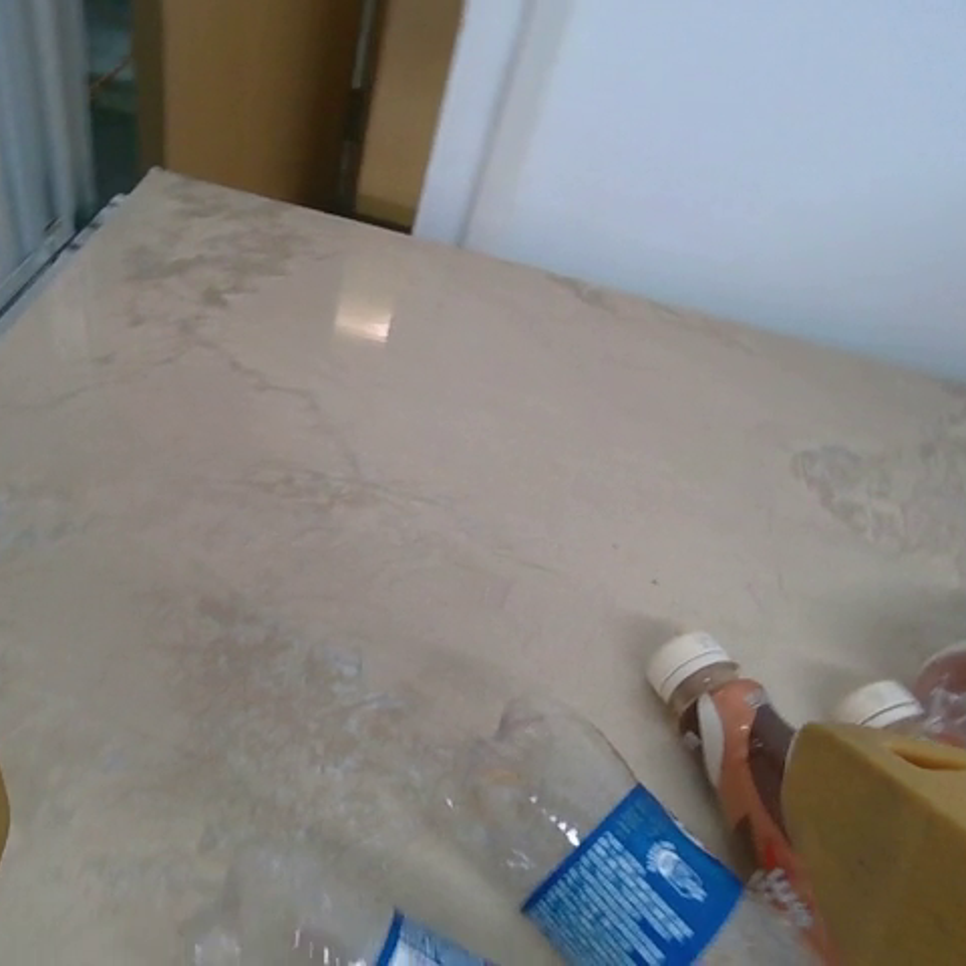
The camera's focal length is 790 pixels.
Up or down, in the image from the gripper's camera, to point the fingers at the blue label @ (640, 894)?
Down
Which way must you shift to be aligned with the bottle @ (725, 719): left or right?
Right
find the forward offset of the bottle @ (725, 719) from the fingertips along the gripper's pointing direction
15.6 cm
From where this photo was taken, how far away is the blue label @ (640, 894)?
22.4 cm
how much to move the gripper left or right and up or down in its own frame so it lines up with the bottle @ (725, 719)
12.8 cm to the right, 13.9 cm down
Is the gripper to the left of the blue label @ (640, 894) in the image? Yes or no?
Yes
